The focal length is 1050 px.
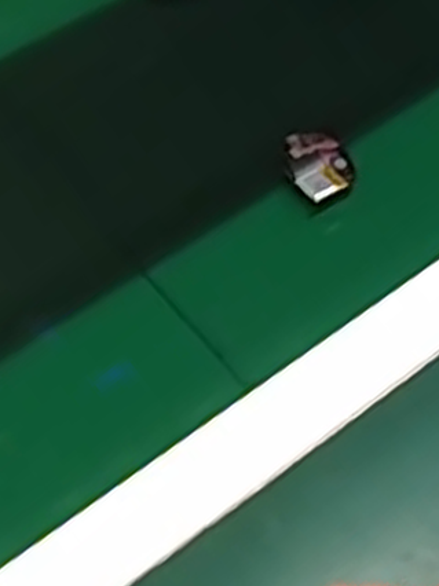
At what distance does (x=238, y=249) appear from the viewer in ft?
1.89

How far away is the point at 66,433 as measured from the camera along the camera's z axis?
0.51 metres

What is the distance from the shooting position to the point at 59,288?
1.49 metres

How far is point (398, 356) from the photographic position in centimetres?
51.6

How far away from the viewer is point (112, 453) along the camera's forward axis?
0.52 metres

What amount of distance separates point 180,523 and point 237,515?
1.00 inches

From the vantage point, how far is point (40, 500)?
51.0 cm

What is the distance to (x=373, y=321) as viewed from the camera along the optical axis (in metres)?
0.53

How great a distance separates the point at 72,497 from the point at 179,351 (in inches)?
3.46

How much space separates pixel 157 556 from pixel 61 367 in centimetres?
10.6

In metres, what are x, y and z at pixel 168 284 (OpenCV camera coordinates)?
(-0.027, -0.005, 0.556)

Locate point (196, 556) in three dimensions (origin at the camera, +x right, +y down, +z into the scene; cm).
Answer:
(-1.1, 11.4, 46.6)

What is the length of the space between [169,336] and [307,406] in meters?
0.08

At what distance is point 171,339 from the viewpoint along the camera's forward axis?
0.53 m

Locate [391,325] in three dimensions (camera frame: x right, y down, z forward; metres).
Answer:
(0.085, 0.015, 0.527)

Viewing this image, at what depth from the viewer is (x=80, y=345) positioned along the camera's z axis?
52.2cm

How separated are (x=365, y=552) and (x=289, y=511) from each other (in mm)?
36
